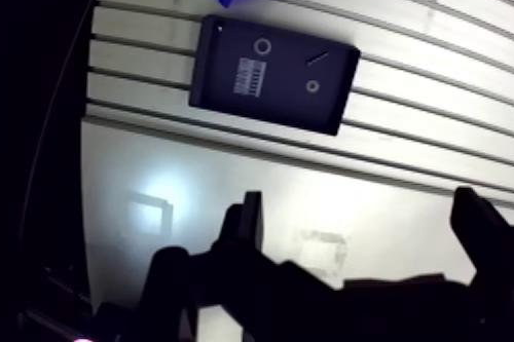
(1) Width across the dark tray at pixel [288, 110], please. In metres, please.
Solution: Around 0.132 m, I'd say.
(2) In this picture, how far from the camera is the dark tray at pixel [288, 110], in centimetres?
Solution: I'd estimate 55.3 cm.
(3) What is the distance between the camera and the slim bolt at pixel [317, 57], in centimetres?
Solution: 52.2 cm or so.
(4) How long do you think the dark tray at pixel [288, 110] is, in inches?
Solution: close to 8.3 in
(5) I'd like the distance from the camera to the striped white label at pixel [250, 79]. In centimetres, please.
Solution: Somewhere near 53.3 cm.
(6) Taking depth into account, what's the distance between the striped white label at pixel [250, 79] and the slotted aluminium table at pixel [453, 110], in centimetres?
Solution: ~30.8 cm
